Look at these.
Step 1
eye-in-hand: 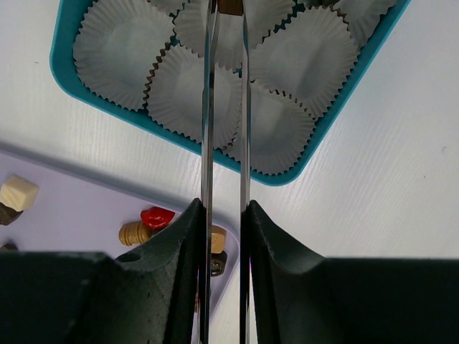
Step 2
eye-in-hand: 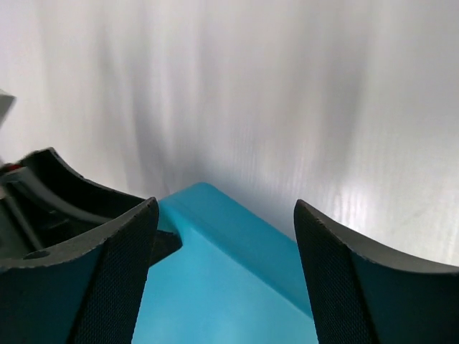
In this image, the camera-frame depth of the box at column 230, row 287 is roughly 200mm.
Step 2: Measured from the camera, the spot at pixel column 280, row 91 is 216mm away.
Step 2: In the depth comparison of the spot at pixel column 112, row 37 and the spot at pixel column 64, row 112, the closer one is the spot at pixel column 112, row 37.
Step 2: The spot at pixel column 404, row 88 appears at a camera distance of 177mm.
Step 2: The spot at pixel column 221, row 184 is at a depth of 263mm.
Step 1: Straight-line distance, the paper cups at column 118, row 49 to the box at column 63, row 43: 47mm.
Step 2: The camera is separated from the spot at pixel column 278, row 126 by 224mm.
